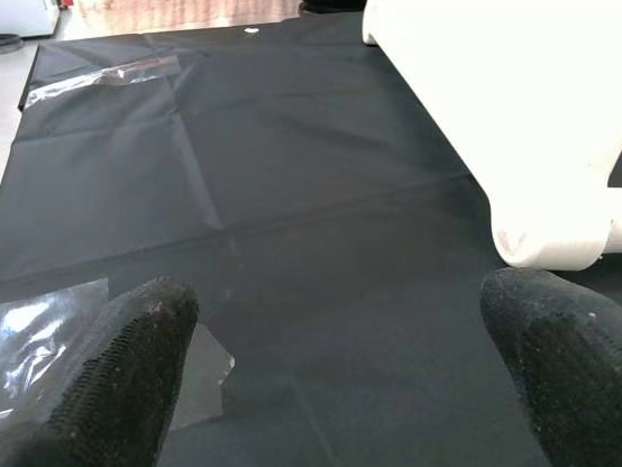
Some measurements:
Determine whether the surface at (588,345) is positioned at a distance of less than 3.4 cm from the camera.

No.

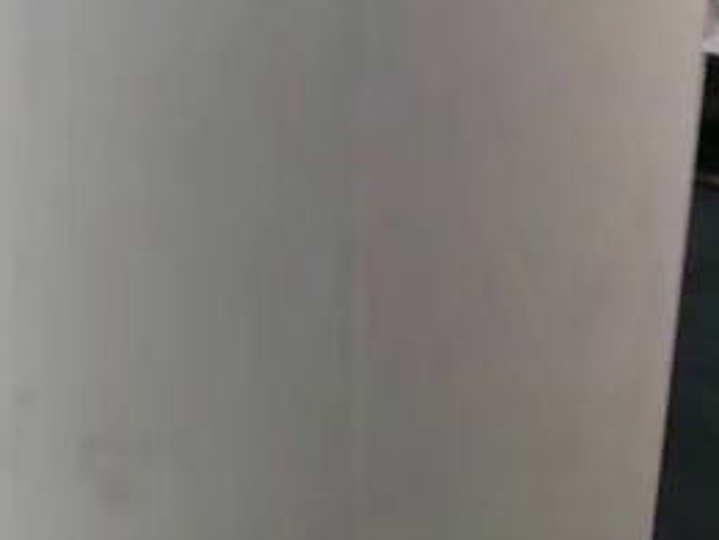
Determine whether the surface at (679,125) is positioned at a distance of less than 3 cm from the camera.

No.

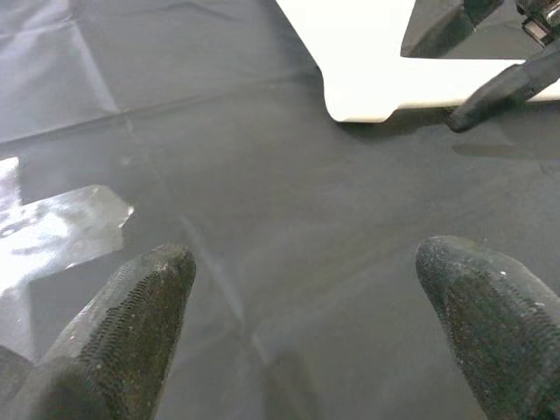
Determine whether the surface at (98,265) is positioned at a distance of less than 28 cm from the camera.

Yes.

